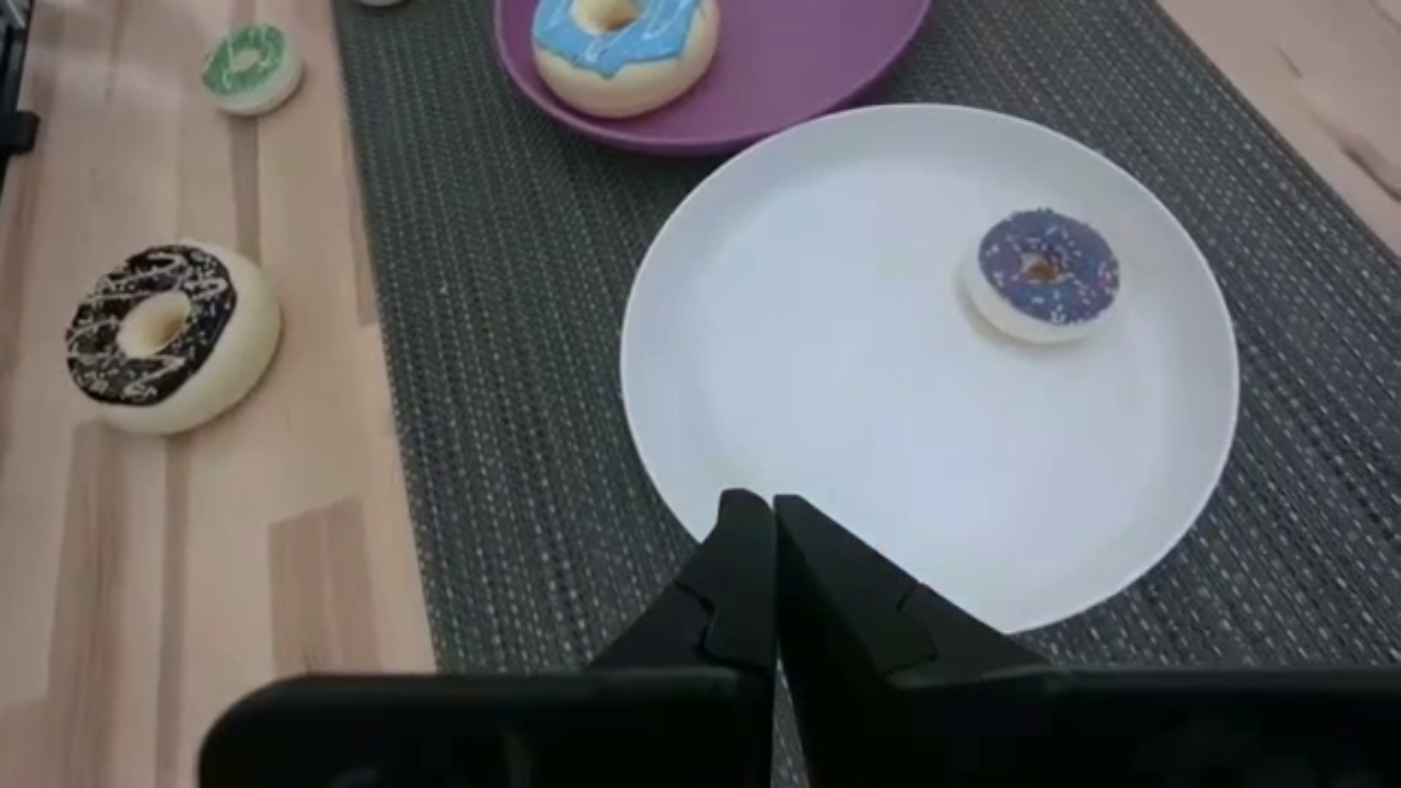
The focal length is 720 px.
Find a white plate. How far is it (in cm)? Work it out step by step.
Pixel: (876, 460)
Endpoints: (643, 264), (1232, 441)
Apparent size = sqrt((1232 - 643)**2 + (441 - 264)**2) = 615 px
True size ~ 19.6 cm
Depth = focal length * true size / apparent size = 720 * 19.6 / 615 = 22.9 cm
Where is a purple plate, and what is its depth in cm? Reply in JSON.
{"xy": [811, 55], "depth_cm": 31.3}
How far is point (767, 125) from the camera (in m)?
0.295
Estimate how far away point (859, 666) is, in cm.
6.4
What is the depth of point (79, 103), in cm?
39.1
